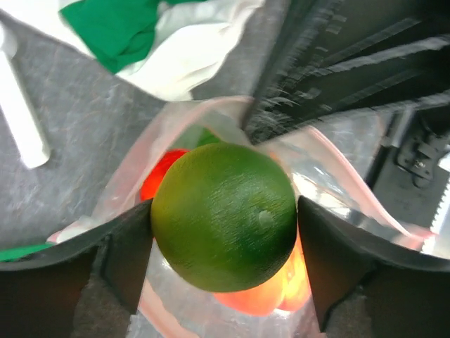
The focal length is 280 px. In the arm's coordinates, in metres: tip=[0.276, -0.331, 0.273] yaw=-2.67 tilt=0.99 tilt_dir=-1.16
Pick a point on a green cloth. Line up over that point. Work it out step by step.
Green cloth: pixel (116, 28)
Going straight down, the gripper lands at: (225, 204)
Offset right in the picture ≈ -0.131 m
Offset up in the picture ≈ 0.230 m
Picture right, in the arm's axes = (cos(yaw), sin(yaw)) = (cos(-2.67), sin(-2.67)) = (-0.891, -0.454)
Picture up, in the arm's axes = (-sin(yaw), cos(yaw)) = (0.454, -0.891)
Move = offset right × picture right + offset up × picture up = -0.131 × (-0.891, -0.454) + 0.230 × (0.454, -0.891) = (0.221, -0.145) m
New position = tip + move = (0.276, -0.331) + (0.221, -0.145) = (0.497, -0.476) m
Distance to move = √(0.221² + (-0.145)²) = 0.264 m
Lined up already (within 0.02 m)? 0.264 ≥ 0.02, so no
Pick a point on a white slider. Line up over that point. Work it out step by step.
White slider: pixel (16, 107)
Going straight down, the gripper lands at: (225, 204)
Offset right in the picture ≈ -0.263 m
Offset up in the picture ≈ 0.126 m
Picture right, in the arm's axes = (cos(yaw), sin(yaw)) = (cos(-2.67), sin(-2.67)) = (-0.891, -0.454)
Picture up, in the arm's axes = (-sin(yaw), cos(yaw)) = (0.454, -0.891)
Move = offset right × picture right + offset up × picture up = -0.263 × (-0.891, -0.454) + 0.126 × (0.454, -0.891) = (0.292, 0.007) m
New position = tip + move = (0.276, -0.331) + (0.292, 0.007) = (0.568, -0.324) m
Distance to move = √(0.292² + 0.007²) = 0.292 m
Lined up already (within 0.02 m)? 0.292 ≥ 0.02, so no
